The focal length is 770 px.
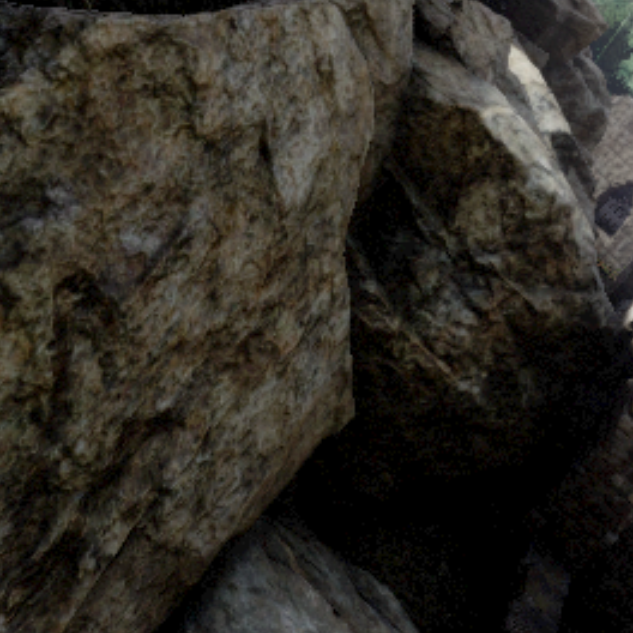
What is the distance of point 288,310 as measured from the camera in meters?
8.87

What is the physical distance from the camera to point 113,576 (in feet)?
25.6

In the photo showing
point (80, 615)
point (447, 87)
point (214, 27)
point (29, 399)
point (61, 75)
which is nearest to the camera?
point (61, 75)

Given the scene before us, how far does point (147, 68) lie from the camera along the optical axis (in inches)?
246

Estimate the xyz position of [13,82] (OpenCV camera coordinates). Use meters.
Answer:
(-2.10, -1.68, 5.49)

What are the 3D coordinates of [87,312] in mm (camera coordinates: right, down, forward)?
(-1765, -85, 6360)

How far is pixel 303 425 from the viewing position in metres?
9.81

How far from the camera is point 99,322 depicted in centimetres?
646

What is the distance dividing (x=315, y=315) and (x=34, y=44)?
463 cm

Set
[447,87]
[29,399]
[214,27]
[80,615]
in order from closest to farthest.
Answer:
[29,399] → [214,27] → [80,615] → [447,87]

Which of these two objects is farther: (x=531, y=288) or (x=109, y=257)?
(x=531, y=288)

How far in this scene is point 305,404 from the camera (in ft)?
31.6

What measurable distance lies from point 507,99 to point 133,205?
880cm

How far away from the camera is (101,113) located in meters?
6.07

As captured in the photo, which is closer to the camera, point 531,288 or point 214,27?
point 214,27

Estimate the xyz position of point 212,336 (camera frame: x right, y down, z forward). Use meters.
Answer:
(-0.99, 0.14, 7.92)

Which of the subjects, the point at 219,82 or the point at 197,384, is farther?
the point at 197,384

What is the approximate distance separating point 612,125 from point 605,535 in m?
27.0

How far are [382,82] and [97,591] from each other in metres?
7.00

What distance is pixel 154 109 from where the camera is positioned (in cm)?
641

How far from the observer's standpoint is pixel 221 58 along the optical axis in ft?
22.2

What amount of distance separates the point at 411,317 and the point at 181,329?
4.78m

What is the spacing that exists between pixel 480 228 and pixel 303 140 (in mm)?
4506
